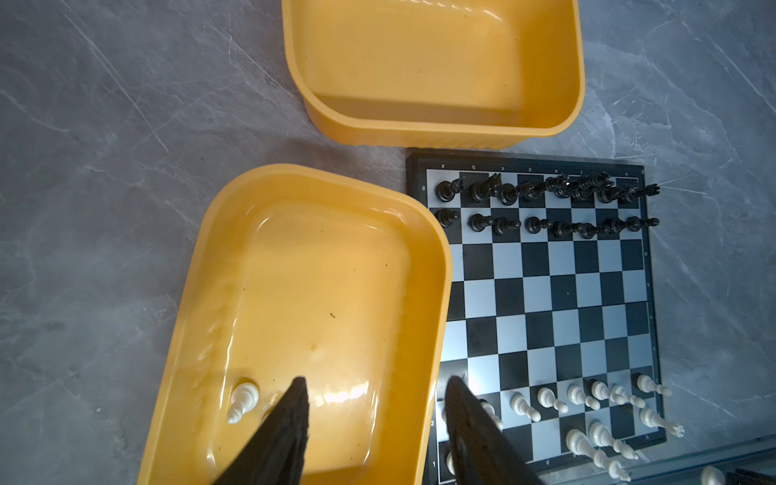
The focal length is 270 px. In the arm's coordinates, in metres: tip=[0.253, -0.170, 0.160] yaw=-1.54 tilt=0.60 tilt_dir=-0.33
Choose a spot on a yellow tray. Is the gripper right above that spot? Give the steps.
Yellow tray: at (316, 294)
Going straight down, the gripper lands at: (334, 317)
Offset right in the picture: about -0.016 m
Offset up in the picture: about 0.019 m
Picture right, in the arm's axes = (cos(yaw), sin(yaw)) = (cos(-1.54), sin(-1.54)) = (0.031, -1.000)
Picture up, in the arm's axes = (-sin(yaw), cos(yaw)) = (1.000, 0.031)
Move = offset right * picture right + offset up * picture up = -0.016 * (0.031, -1.000) + 0.019 * (1.000, 0.031) = (0.019, 0.017) m
Goal = tip + move = (0.253, -0.170) + (0.019, 0.017) = (0.272, -0.153) m
Length of the move = sqrt(0.019^2 + 0.017^2) = 0.025 m
Lined up (within 0.02 m)? 0.025 >= 0.02, so no
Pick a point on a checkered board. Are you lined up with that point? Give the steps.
Checkered board: at (551, 314)
Going straight down, the gripper lands at: (334, 317)
Offset right in the picture: about 0.211 m
Offset up in the picture: about -0.003 m
Picture right, in the arm's axes = (cos(yaw), sin(yaw)) = (cos(-1.54), sin(-1.54)) = (0.031, -1.000)
Picture up, in the arm's axes = (-sin(yaw), cos(yaw)) = (1.000, 0.031)
Move = offset right * picture right + offset up * picture up = 0.211 * (0.031, -1.000) + (-0.003) * (1.000, 0.031) = (0.004, -0.211) m
Goal = tip + move = (0.253, -0.170) + (0.004, -0.211) = (0.257, -0.381) m
Length of the move = sqrt(0.004^2 + (-0.211)^2) = 0.211 m
Lined up (within 0.02 m)? 0.211 >= 0.02, so no
